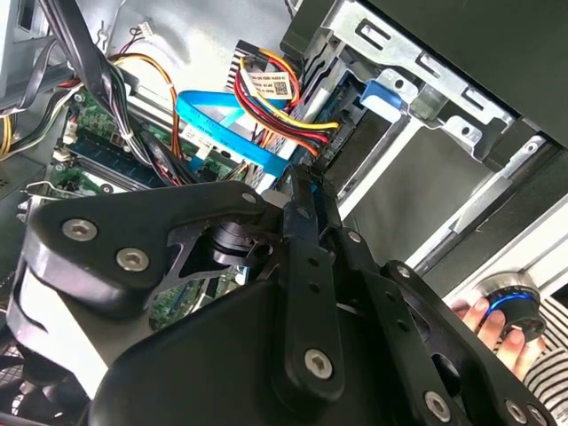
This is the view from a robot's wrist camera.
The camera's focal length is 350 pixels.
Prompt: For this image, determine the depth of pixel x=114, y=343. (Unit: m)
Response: 0.064 m

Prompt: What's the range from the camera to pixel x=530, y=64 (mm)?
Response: 117 mm

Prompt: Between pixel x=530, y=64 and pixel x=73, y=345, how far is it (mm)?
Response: 153 mm

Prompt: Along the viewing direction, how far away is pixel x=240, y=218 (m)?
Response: 0.106 m

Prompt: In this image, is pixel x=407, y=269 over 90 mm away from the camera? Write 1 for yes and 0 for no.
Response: 1

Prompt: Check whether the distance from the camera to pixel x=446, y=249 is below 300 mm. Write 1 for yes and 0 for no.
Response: 1

